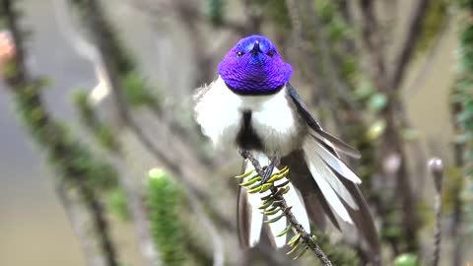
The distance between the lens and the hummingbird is 398 mm.
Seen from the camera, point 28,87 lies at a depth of 589 mm.
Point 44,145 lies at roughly 596 mm from the camera.
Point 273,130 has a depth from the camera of 397 mm.
